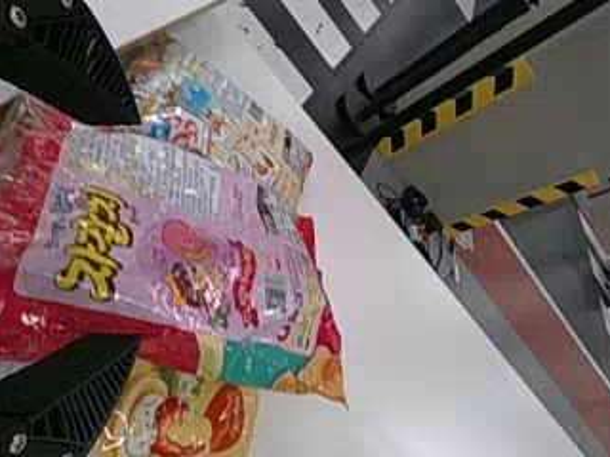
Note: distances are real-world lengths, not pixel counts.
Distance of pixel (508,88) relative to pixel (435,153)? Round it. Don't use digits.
forty-seven centimetres
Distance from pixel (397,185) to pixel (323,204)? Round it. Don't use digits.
one hundred eighty-eight centimetres
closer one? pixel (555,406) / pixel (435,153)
pixel (435,153)
